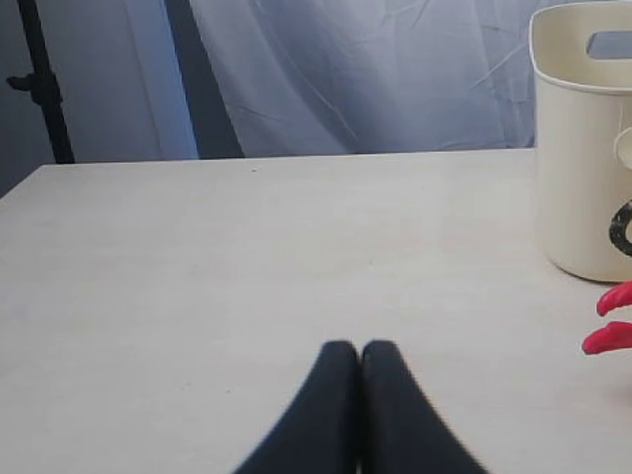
is point (x=266, y=273) closer than 100 cm to the camera
Write 1 for yes and 0 for no.
1
For point (x=141, y=313) and point (x=456, y=198), whose distance to the camera is larger?
Farther: point (x=456, y=198)
Could you estimate how far point (x=303, y=187) is from the camera?
Its depth is about 64.5 cm.
Can you measure point (x=141, y=313) to point (x=303, y=187)?
I get 21.4 cm.
Which one is less deep in the scene, point (x=370, y=302) or point (x=235, y=454)?
Point (x=235, y=454), by the look of it.
Estimate depth: point (x=432, y=49).
Approximately 79.4 cm.
Measure point (x=266, y=273) to point (x=235, y=454), straight line.
17.3 cm or so.
